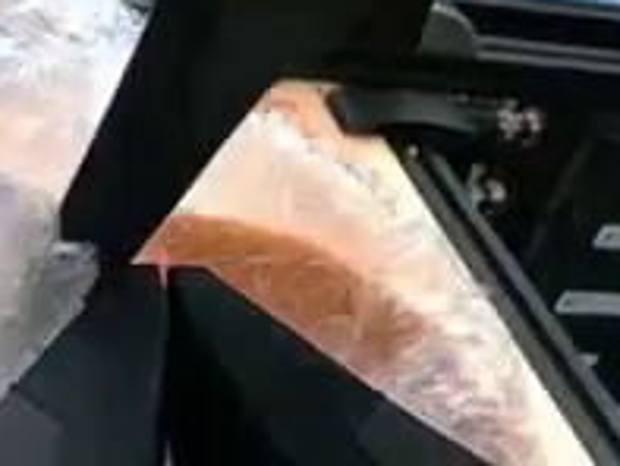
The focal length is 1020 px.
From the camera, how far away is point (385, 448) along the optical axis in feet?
0.231

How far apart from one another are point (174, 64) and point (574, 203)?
46.0cm

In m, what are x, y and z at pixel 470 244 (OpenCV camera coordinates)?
(0.053, 0.003, 0.380)

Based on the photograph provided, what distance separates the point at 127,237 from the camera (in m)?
0.109

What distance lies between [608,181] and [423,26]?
14.0 cm

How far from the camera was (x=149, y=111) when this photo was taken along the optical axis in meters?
0.099

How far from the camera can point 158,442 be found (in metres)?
0.075

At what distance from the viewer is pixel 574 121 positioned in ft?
1.677

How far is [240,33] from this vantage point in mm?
95

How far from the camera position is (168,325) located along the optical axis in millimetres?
91

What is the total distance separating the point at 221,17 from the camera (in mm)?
94

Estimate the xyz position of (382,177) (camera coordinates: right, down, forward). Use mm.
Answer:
(25, -21, 391)

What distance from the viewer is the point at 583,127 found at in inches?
20.25

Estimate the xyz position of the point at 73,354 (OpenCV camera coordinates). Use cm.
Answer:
(-1.9, 1.0, 8.1)
